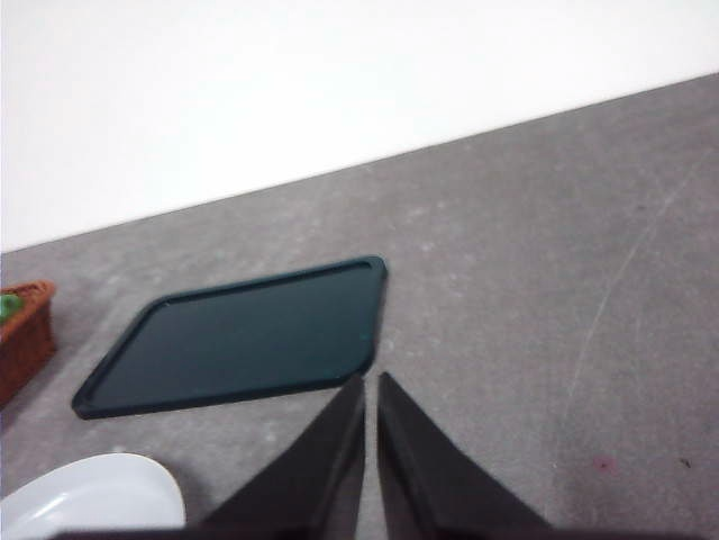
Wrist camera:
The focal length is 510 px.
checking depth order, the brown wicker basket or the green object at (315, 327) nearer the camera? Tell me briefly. The green object, it seems.
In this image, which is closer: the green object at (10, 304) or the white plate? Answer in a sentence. The white plate is in front.
